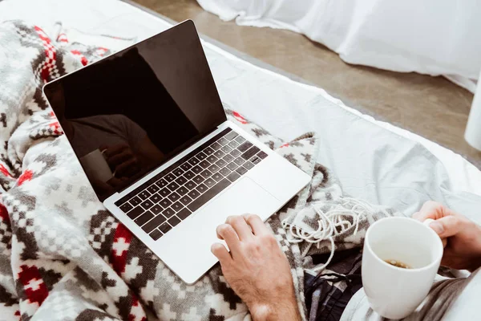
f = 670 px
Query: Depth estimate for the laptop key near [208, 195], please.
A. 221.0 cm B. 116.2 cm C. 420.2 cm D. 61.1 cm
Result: B.
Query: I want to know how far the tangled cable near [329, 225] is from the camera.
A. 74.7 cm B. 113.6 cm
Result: B.
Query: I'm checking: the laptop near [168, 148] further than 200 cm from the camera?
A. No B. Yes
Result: A.
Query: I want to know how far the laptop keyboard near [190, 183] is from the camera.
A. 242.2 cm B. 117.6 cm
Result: B.
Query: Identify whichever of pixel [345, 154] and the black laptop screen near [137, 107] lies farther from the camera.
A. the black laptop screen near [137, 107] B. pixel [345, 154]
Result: B.
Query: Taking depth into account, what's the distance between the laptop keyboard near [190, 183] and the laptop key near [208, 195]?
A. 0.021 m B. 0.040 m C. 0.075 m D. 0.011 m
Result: B.
